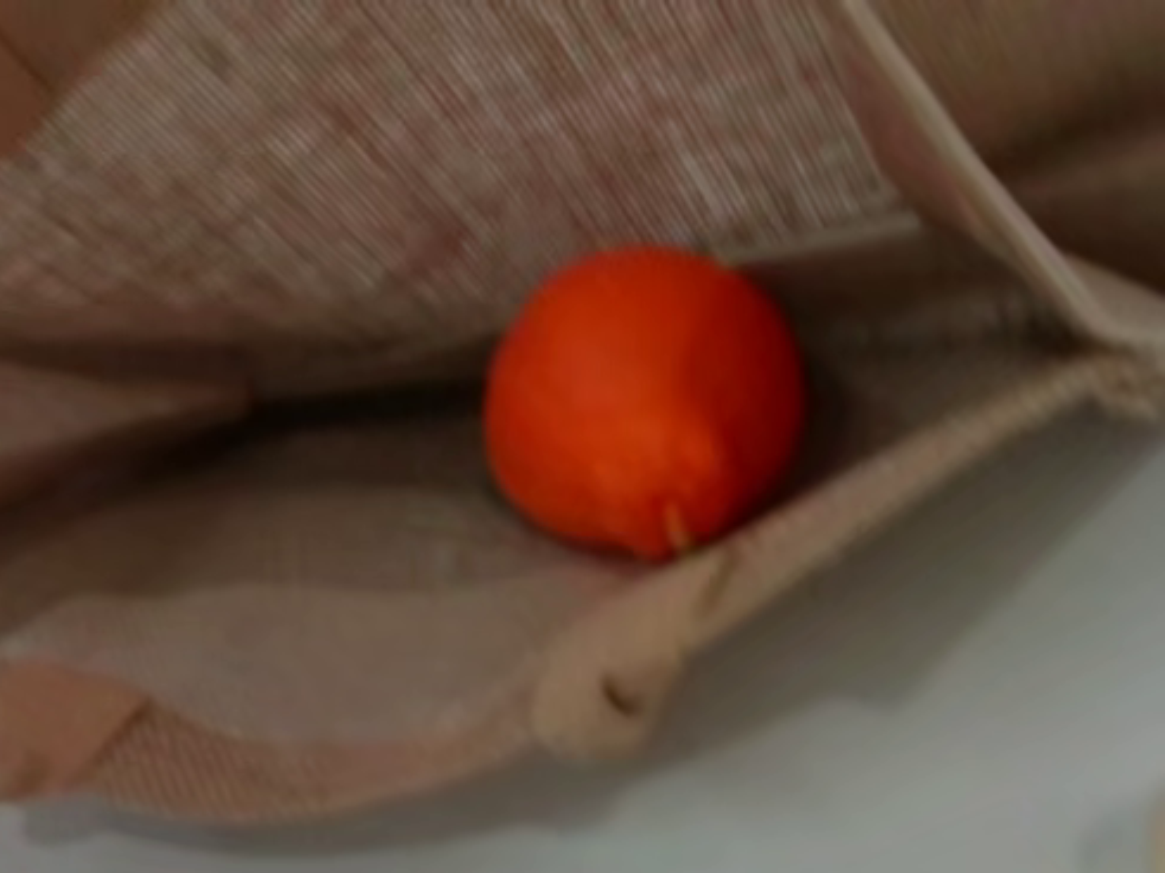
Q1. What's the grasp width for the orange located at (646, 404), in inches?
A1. My estimate is 3.1 in.

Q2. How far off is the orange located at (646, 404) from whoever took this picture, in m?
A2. It's 0.343 m away.

